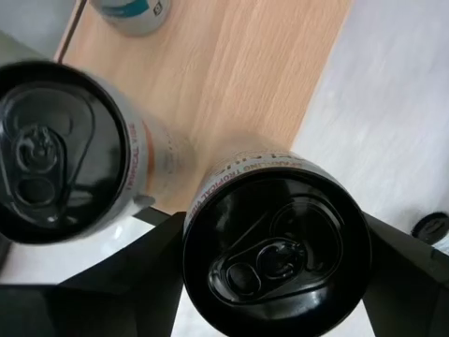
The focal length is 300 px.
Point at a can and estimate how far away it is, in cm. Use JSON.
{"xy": [59, 160], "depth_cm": 8.2}
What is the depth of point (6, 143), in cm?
8.3
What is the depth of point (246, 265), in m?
0.09
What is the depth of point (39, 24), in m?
0.38
